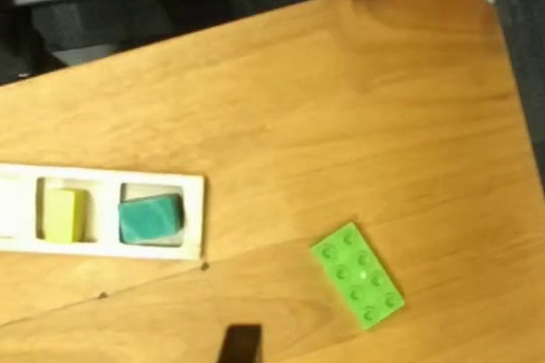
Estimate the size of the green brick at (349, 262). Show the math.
Real size ≈ 6.5 cm
Edge pixels: (330, 233), (386, 318)
Size in the image = √((386 − 330)² + (318 − 233)²) = 102 px
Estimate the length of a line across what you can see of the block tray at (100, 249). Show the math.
Real size ≈ 5.4 cm
Edge pixels: (20, 252), (25, 165)
Size in the image = √((25 − 20)² + (252 − 165)²) = 87 px
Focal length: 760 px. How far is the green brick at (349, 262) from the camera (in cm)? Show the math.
Depth = focal length × real size / size in the image = 760 × 6.5 / 102 = 48.4 cm
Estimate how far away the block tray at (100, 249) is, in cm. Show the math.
Depth = focal length × real size / size in the image = 760 × 5.4 / 87 = 47.2 cm
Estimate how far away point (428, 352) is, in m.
0.508
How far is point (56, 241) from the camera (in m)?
0.466
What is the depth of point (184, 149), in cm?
48.2
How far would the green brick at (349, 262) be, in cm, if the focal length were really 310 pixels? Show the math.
Depth = focal length × real size / size in the image = 310 × 6.5 / 102 = 19.8 cm
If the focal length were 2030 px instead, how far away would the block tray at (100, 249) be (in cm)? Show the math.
Depth = focal length × real size / size in the image = 2030 × 5.4 / 87 = 126.0 cm
